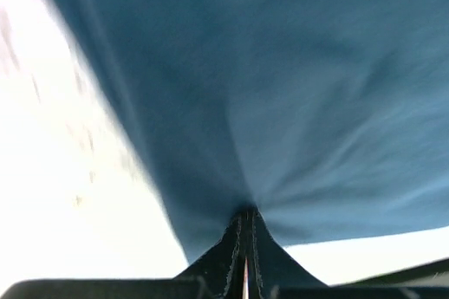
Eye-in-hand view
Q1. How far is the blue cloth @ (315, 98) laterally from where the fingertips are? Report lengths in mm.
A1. right by 23 millimeters

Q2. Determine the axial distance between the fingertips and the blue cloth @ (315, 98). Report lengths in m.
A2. approximately 0.010 meters

